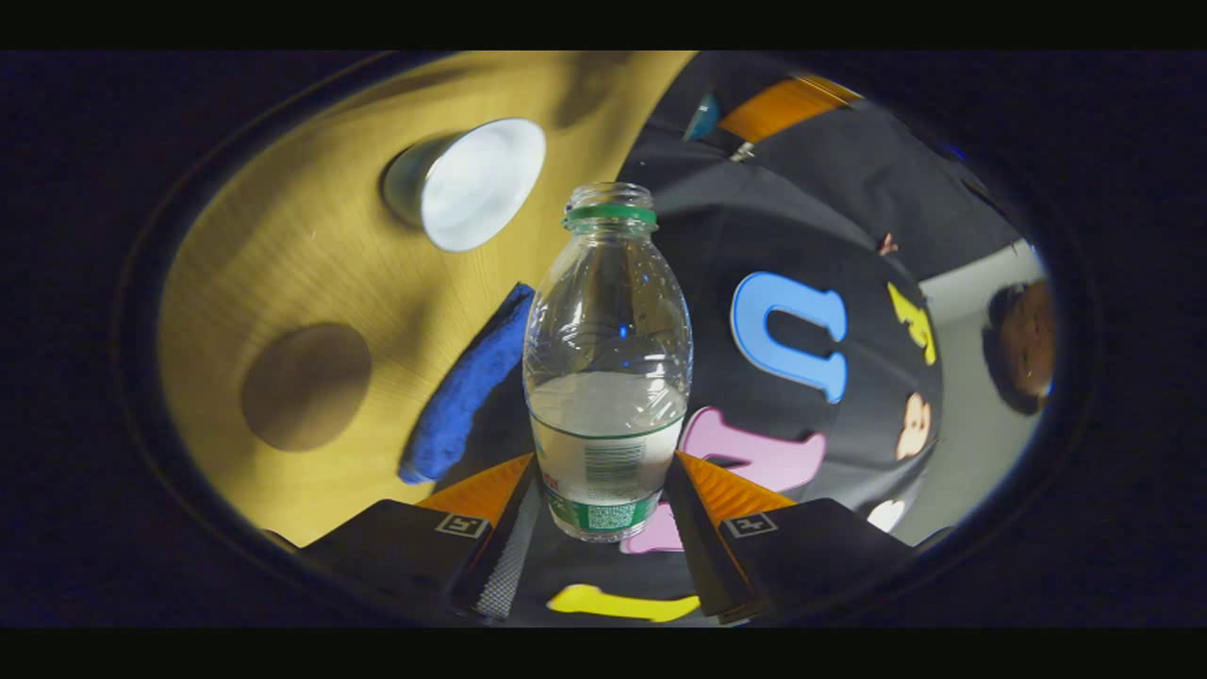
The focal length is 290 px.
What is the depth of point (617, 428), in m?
0.10
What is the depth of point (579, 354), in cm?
9.2
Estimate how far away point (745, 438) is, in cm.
41.2
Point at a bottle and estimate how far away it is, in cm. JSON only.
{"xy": [609, 326], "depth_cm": 9.0}
